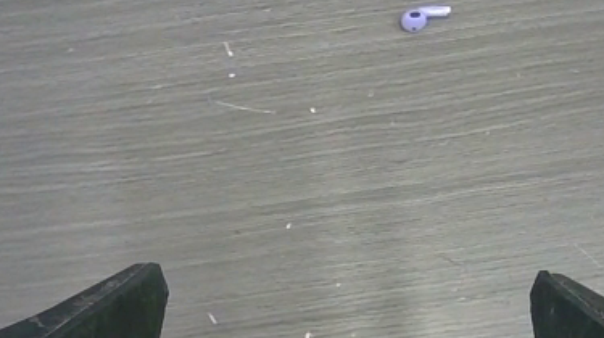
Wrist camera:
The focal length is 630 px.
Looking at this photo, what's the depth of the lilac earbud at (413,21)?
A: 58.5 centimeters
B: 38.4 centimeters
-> B
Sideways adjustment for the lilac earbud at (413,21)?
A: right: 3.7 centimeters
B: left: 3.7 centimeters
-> A
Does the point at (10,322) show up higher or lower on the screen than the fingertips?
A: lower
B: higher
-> A
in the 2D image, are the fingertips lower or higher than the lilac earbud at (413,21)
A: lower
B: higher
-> A
